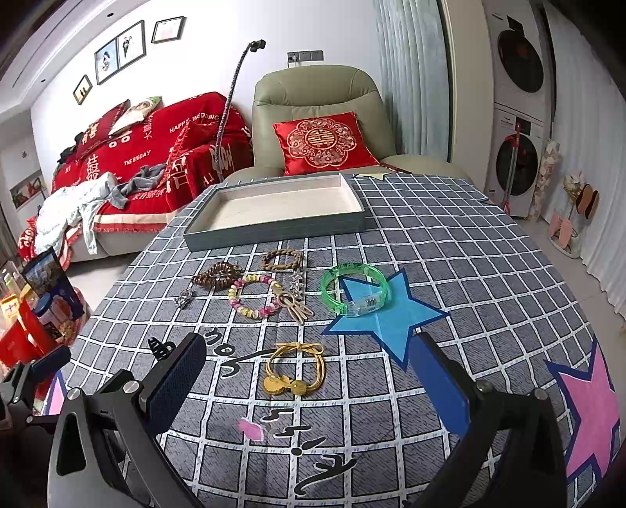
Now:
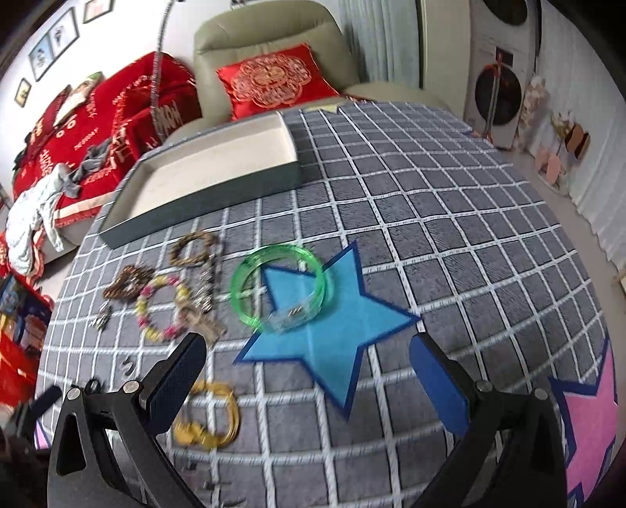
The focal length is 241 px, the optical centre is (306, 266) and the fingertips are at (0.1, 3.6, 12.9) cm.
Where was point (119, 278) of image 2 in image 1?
[208, 270]
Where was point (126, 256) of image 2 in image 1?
[210, 258]
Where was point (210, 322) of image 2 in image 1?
[301, 307]
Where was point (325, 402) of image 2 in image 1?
[389, 360]
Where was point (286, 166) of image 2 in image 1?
[355, 214]
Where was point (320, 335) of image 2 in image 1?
[383, 319]
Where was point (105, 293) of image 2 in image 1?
[196, 279]
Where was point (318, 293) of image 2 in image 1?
[384, 293]
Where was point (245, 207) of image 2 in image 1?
[321, 239]
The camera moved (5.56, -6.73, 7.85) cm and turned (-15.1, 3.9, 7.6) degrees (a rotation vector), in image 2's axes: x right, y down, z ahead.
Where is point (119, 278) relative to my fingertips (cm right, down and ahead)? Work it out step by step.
In image 1: (208, 270)
Lens distortion: too large to triangulate
Depth by eye ≈ 21.1 cm
Right of the camera ≈ -21.2 cm
Down from the camera ≈ 1.3 cm
Offset = (right, down, depth) − fingertips = (-21.2, 1.3, 21.1) − (0.1, 3.6, 12.9) = (-21.3, -2.3, 8.2) cm
Would closing now pinch that exact spot? no
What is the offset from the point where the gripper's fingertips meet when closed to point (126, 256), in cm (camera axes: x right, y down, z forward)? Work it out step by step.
In image 1: (210, 258)
Lens distortion: too large to triangulate
Depth by eye ≈ 24.8 cm
Right of the camera ≈ -23.2 cm
Down from the camera ≈ -1.3 cm
Offset = (right, down, depth) − fingertips = (-23.2, -1.3, 24.8) − (0.1, 3.6, 12.9) = (-23.3, -4.9, 11.9) cm
Would closing now pinch that exact spot? no
